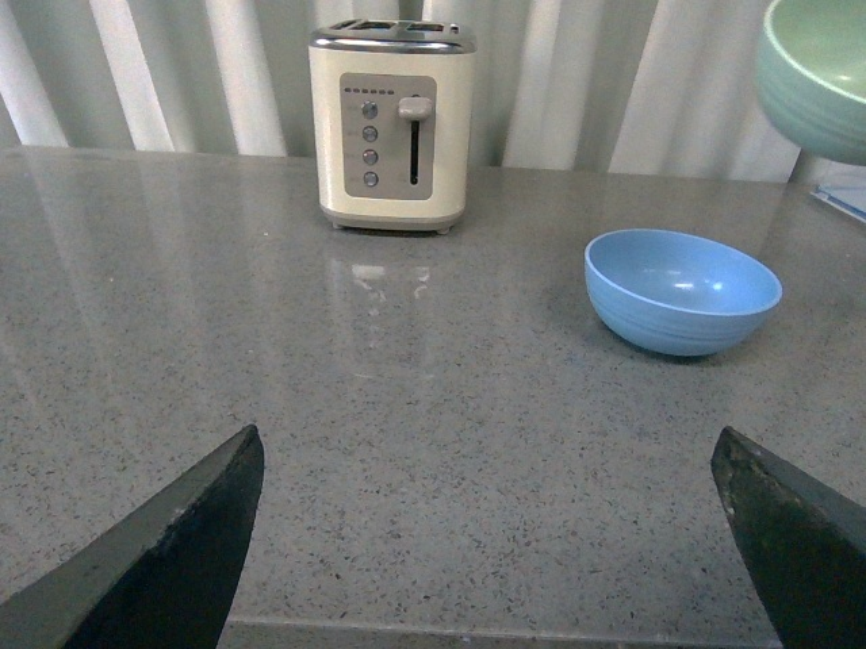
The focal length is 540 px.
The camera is 22 cm above the work surface.
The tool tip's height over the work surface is 15 cm.
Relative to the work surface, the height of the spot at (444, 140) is 11 cm.
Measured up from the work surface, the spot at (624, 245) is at 5 cm.
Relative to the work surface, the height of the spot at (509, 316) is 0 cm.
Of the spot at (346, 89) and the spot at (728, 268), the spot at (728, 268) is lower.
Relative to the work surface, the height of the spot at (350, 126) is 11 cm.
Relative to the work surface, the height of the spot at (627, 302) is 5 cm.
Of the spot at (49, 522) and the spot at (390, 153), the spot at (390, 153) is higher.
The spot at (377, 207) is 4 cm above the work surface.
